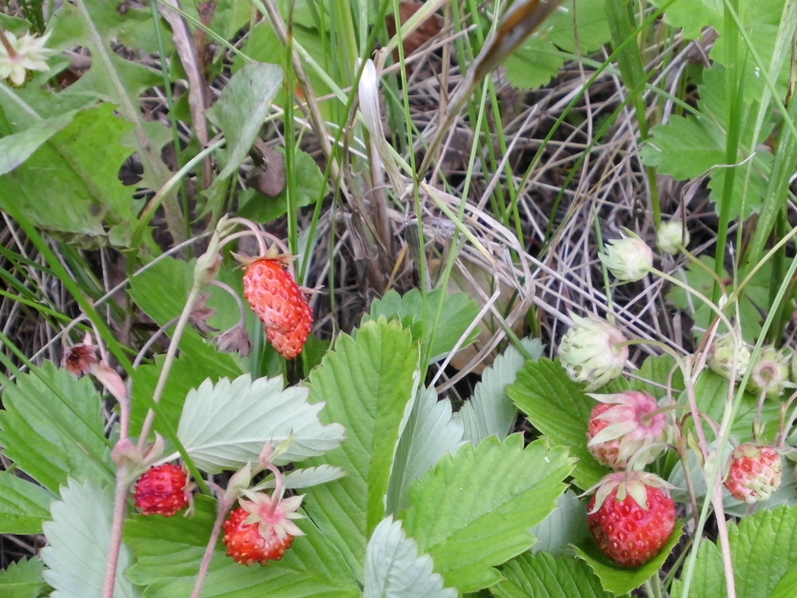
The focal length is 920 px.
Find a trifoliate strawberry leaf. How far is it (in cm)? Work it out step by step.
Pixel: (368, 427)
Edges: (355, 575), (380, 319)
Size in the image = sqrt((380 - 355)**2 + (575 - 319)**2) = 257 px
Physical size ~ 4.2 cm
Distance from the camera = focal length * physical size / size in the image = 920 * 4.2 / 257 = 15.0 cm
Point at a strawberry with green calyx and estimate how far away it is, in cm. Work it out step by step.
Pixel: (277, 301)
Edges: (260, 257), (299, 353)
Size in the image = sqrt((299 - 260)**2 + (353 - 257)**2) = 104 px
Physical size ~ 1.7 cm
Distance from the camera = focal length * physical size / size in the image = 920 * 1.7 / 104 = 15.0 cm
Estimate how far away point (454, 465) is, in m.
0.15
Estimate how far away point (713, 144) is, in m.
0.20
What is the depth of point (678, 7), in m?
0.17
